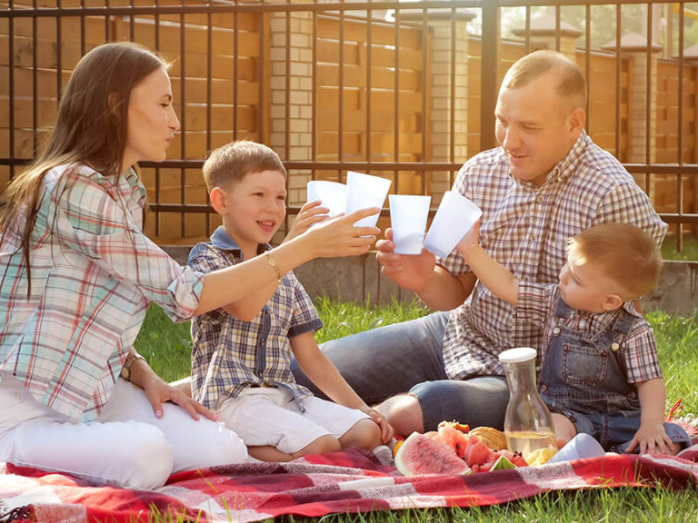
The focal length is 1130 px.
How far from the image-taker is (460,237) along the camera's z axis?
336cm

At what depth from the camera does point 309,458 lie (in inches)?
133

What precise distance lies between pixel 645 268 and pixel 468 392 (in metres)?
0.71

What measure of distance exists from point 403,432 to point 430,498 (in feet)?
2.88

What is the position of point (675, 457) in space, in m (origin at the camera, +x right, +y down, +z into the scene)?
(0.94, 0.56, 3.22)

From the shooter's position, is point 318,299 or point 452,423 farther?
point 318,299

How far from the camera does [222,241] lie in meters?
3.62

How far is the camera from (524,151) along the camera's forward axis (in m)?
3.64

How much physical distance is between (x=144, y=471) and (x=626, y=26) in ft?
203

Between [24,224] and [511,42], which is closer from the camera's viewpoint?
[24,224]

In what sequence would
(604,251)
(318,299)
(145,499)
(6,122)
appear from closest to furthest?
1. (145,499)
2. (604,251)
3. (318,299)
4. (6,122)

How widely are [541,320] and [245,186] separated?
1066 mm

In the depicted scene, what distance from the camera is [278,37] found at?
10.3 meters

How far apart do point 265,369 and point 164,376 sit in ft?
4.29

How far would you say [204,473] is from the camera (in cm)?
321

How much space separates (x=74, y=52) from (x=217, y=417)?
561 cm

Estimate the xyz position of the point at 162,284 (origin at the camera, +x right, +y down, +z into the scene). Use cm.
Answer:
(-52, 6, 312)

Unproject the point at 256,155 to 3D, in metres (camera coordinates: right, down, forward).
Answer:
(-0.29, -0.34, 3.57)

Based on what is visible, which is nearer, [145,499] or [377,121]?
[145,499]

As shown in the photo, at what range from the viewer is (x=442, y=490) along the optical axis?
2.95 meters

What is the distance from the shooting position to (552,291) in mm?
3656

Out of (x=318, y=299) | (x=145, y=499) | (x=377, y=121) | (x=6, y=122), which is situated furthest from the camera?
(x=377, y=121)

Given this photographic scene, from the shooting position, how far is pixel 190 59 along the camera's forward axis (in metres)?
9.47
